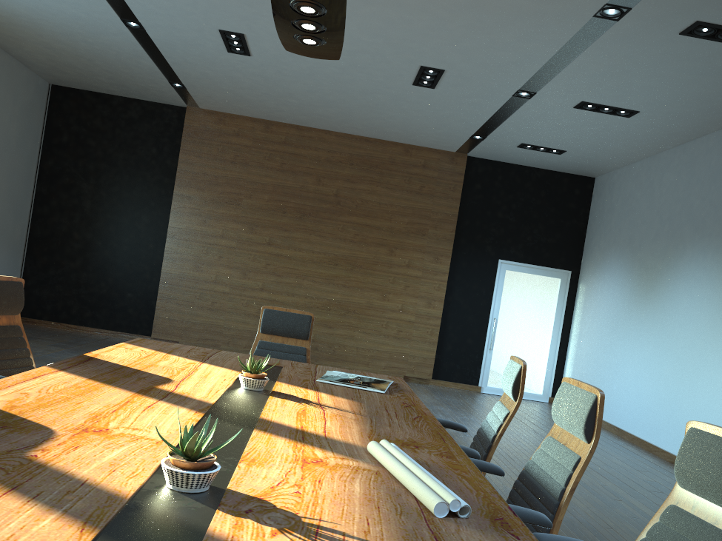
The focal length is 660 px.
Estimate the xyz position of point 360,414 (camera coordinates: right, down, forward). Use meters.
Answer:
(0.00, 0.64, 2.91)

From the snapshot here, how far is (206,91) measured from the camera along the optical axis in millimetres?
9164

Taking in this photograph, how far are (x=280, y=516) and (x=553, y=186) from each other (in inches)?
389

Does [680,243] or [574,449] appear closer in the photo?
[574,449]

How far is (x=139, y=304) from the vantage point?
1020cm

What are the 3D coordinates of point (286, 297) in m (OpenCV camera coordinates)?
(-1.16, 0.43, 10.23)

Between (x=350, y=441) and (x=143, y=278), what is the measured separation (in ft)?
28.1

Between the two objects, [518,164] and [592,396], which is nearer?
[592,396]

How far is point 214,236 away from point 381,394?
713cm

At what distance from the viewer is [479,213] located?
10.5m

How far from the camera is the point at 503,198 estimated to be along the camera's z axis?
10.6m

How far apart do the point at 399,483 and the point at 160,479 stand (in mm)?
692

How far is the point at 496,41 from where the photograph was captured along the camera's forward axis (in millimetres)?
5937

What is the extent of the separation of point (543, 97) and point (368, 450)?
591 cm

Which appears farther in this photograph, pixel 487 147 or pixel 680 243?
pixel 487 147

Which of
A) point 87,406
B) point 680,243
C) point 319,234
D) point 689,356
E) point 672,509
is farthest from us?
point 319,234

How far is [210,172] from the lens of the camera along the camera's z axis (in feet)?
33.5

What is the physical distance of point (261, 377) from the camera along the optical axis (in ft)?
10.2

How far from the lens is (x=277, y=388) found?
3.22 meters

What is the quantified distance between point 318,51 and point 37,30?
5.71 metres

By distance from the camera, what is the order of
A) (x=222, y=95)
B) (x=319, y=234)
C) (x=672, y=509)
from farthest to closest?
(x=319, y=234) > (x=222, y=95) > (x=672, y=509)

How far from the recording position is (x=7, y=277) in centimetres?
347

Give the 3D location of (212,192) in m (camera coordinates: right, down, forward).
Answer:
(-2.30, -1.21, 10.20)
